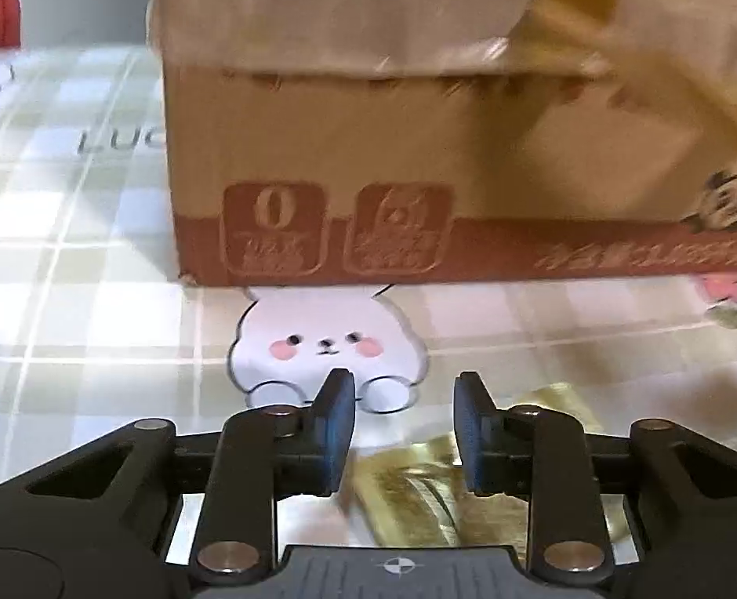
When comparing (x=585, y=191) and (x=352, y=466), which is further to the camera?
(x=585, y=191)

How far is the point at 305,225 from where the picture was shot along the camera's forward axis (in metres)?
0.203

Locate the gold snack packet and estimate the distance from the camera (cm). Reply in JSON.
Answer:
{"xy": [428, 492], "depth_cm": 17.6}

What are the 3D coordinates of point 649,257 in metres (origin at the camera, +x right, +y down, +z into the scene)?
(0.128, -0.017, 0.246)

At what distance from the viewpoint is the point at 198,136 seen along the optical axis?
0.171 m

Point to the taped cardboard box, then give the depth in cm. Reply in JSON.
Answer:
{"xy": [452, 30], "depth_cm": 15.4}

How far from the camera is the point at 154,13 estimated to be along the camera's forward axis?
14.7 cm

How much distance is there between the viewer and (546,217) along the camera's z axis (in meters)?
0.217

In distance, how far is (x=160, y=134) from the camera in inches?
11.53

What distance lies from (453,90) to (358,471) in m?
0.122

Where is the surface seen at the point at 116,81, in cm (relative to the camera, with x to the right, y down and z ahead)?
(-16.3, -13.5, 33.0)

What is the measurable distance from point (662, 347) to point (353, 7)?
0.187 meters

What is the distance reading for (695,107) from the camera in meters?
0.138

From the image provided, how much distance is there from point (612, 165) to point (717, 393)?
0.355 feet

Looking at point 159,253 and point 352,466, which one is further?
point 159,253

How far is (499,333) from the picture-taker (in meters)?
0.226

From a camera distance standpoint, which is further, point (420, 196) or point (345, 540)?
point (420, 196)

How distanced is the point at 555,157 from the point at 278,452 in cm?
15.1

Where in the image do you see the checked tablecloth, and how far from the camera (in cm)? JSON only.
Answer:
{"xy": [20, 265], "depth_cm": 21.5}

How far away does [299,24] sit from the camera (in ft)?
0.484
